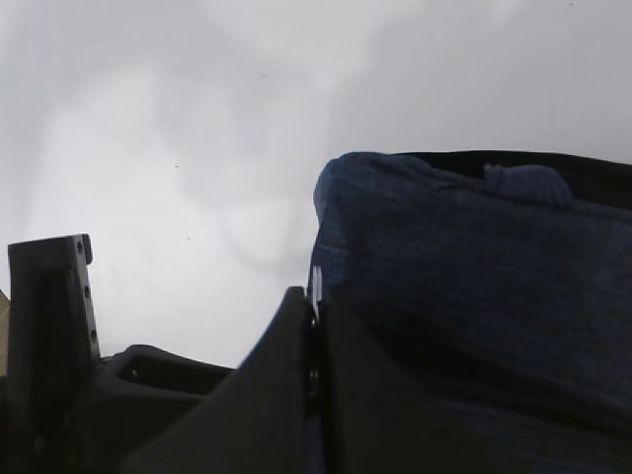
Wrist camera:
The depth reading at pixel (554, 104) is 34 cm.
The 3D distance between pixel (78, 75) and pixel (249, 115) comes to 19 cm.
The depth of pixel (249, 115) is 41 cm.
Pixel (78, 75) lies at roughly 47 cm from the camera.
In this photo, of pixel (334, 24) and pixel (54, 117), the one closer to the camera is pixel (334, 24).
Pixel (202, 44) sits 43 cm from the camera.
